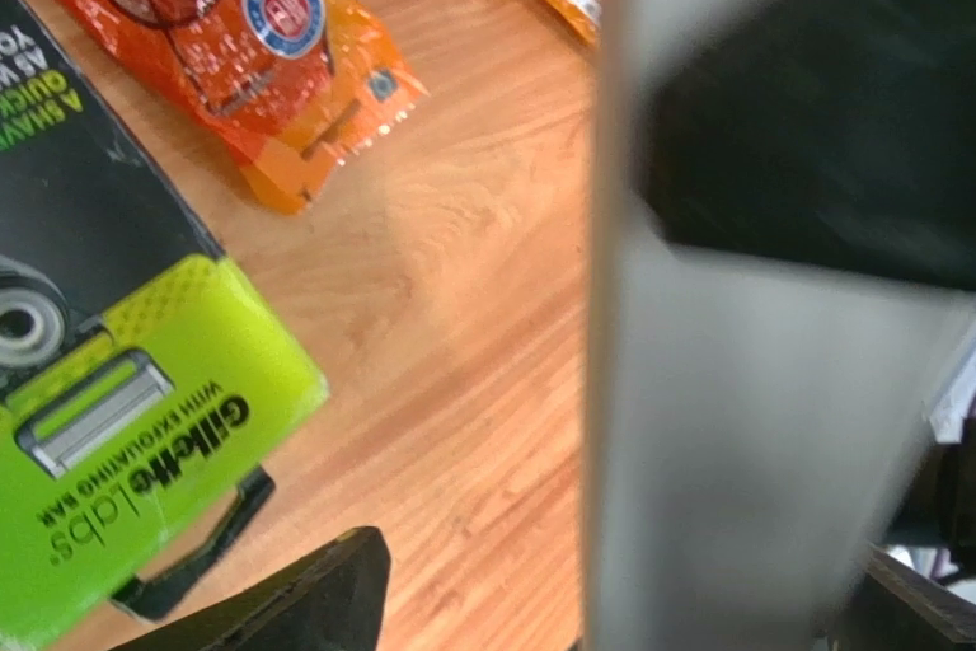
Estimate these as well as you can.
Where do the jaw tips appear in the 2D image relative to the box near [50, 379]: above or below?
below
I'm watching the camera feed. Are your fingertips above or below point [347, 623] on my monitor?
above
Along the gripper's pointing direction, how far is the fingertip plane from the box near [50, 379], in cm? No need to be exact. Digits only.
5
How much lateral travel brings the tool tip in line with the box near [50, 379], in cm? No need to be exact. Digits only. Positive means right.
-13
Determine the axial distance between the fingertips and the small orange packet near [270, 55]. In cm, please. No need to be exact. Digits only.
16
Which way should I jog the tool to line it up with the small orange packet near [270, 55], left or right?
left
